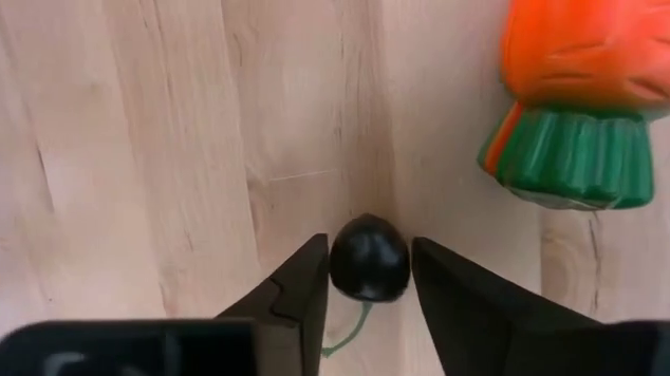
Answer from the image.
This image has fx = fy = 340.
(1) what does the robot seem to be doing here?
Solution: picking up a small dark round object
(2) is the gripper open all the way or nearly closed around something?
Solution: nearly closed around something
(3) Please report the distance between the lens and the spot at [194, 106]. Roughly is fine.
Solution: 0.12 m.
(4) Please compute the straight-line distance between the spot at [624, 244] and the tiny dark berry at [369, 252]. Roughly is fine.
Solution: 0.07 m.
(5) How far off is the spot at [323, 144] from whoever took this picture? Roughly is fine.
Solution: 0.11 m.
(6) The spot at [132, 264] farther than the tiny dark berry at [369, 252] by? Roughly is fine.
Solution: 0.04 m.
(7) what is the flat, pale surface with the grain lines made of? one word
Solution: wood
